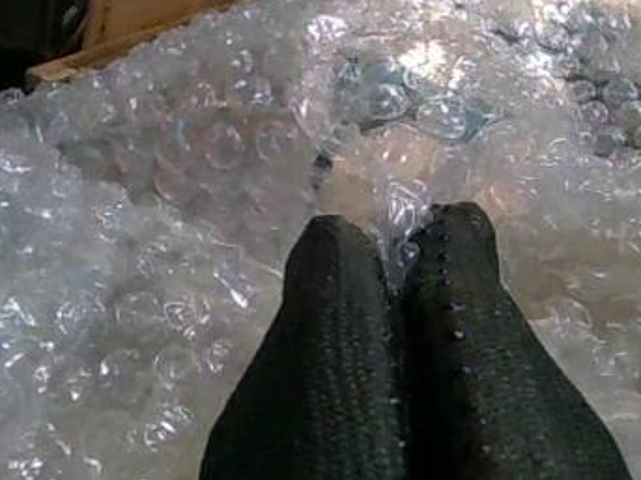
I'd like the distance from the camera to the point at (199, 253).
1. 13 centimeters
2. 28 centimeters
1
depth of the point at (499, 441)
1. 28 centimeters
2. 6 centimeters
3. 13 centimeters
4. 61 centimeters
2
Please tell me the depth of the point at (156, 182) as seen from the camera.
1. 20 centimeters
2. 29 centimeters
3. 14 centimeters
3
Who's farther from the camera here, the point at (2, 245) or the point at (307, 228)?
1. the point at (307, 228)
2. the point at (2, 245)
2
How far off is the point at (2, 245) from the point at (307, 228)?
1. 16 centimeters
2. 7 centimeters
2
